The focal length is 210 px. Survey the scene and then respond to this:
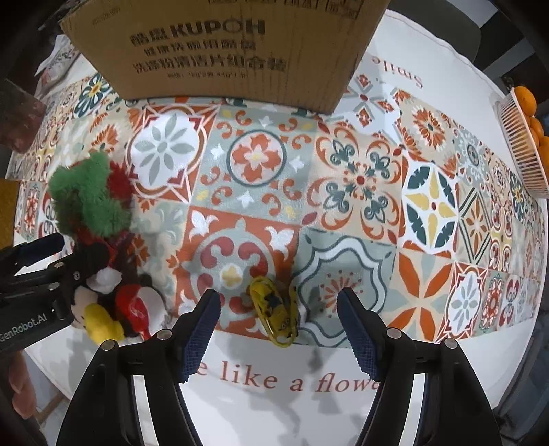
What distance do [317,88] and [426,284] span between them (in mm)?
207

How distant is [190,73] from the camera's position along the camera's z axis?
125 mm

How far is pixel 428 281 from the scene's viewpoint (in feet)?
0.568

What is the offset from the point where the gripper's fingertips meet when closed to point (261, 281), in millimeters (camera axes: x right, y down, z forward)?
(-13, -3, 25)

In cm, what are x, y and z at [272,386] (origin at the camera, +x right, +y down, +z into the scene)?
(-0.5, 14.3, 16.5)

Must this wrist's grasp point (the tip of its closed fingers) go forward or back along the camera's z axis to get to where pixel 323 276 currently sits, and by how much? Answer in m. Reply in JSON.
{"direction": "forward", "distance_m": 0.040}

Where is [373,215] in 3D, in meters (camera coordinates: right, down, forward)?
(0.084, -0.019, 0.172)

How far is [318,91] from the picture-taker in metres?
0.137

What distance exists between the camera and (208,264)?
0.165 metres

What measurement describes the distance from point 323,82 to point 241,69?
0.205 ft

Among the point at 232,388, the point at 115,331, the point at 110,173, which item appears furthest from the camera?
the point at 232,388

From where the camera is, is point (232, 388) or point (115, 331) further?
point (232, 388)

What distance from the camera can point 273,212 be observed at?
16.8cm

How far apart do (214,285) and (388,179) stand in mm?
180

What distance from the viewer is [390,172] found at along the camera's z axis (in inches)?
6.81

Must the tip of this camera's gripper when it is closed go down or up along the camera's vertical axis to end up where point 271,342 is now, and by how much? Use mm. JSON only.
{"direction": "down", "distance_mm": 55}

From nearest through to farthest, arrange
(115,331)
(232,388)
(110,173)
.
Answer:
(115,331), (110,173), (232,388)

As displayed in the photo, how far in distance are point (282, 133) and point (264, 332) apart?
0.563 ft

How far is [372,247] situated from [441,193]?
111 millimetres

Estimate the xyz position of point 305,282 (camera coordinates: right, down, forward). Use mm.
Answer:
(23, 37, 168)

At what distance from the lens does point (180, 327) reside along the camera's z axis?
0.263 feet

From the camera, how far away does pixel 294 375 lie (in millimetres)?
166

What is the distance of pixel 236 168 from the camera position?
0.168 meters

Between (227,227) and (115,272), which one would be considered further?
(227,227)

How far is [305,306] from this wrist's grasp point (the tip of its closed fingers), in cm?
4.9

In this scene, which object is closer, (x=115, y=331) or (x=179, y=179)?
(x=115, y=331)

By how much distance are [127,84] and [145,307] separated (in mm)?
210
